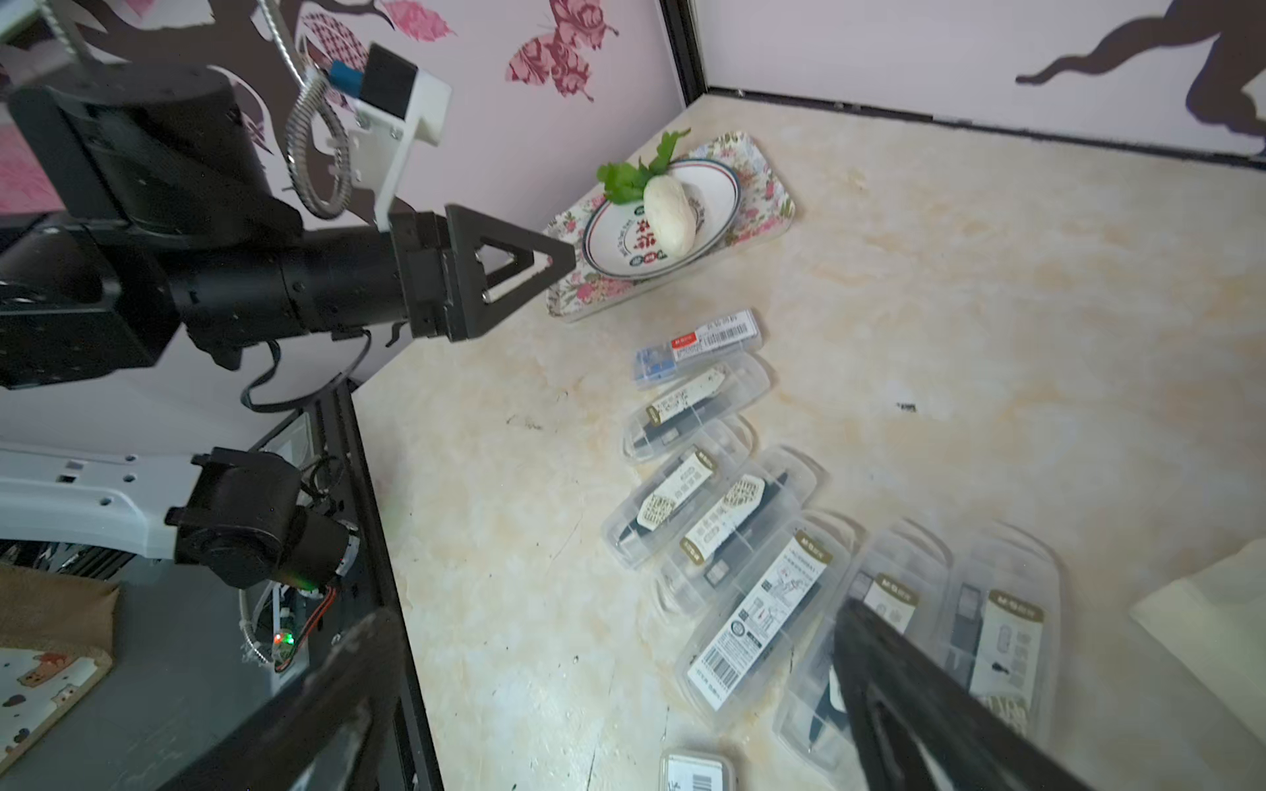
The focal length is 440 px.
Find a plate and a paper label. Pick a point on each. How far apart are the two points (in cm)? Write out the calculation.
Plate: at (622, 251), depth ≈ 54.9 cm
Paper label: at (723, 663), depth ≈ 26.6 cm
Offset across the image ≈ 31.3 cm
Depth offset = 54.9 − 26.6 = 28.3 cm
Total distance = √(offset across the image² + depth offset²) = √(31.3² + 28.3²) = 42.2 cm
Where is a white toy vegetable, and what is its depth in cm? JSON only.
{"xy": [670, 215], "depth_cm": 47.7}
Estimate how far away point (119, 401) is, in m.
0.561
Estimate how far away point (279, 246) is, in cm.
23.7
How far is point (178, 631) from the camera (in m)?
0.490
